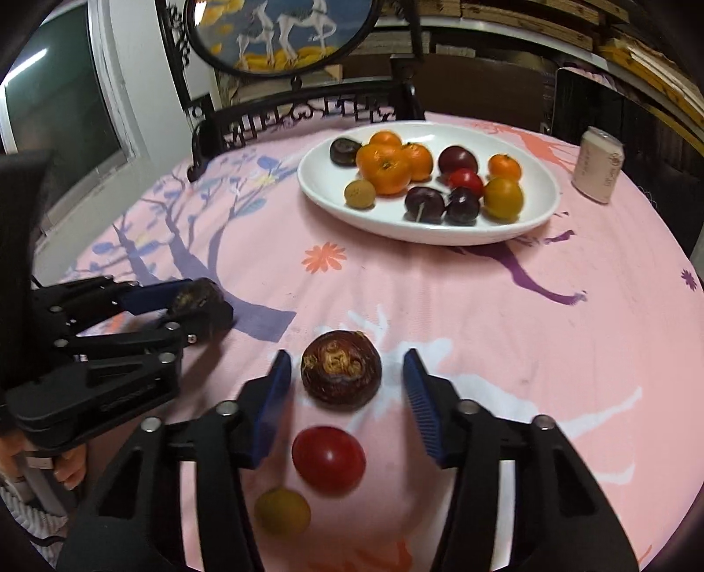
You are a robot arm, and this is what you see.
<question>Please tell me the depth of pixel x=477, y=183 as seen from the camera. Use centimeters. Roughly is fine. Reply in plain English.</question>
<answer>About 20cm from the camera.</answer>
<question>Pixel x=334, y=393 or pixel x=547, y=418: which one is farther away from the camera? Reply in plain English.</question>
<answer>Pixel x=334, y=393 is the more distant one.</answer>
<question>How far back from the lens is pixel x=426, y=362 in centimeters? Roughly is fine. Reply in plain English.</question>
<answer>It's roughly 14cm from the lens.</answer>
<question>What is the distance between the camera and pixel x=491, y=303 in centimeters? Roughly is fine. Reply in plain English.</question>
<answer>The camera is 16cm from pixel x=491, y=303.</answer>
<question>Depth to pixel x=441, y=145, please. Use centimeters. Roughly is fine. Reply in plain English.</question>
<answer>About 30cm.</answer>
